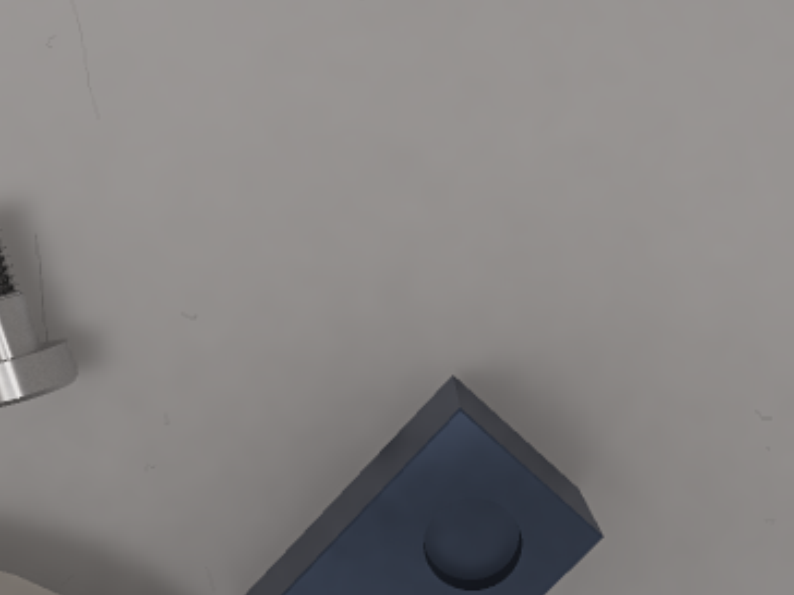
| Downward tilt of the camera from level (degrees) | 83 |
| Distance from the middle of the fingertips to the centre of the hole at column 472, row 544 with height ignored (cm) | 2.3 |
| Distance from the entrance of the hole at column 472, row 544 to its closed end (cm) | 0.6 |
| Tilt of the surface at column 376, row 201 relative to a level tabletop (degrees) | 0 |
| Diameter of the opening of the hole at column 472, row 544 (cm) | 2.0 |
